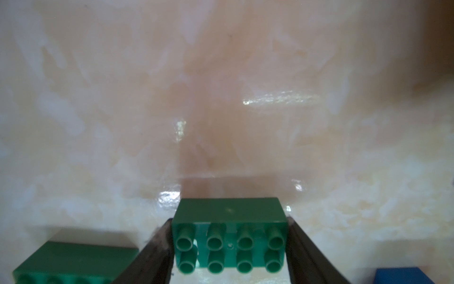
Question: Determine the displacement, expressed in the gripper frame, that brings the fingertips to the green brick near (230, 216). Measure in mm. A rough figure will do.
Answer: right: 1 millimetre, up: 11 millimetres and back: 1 millimetre

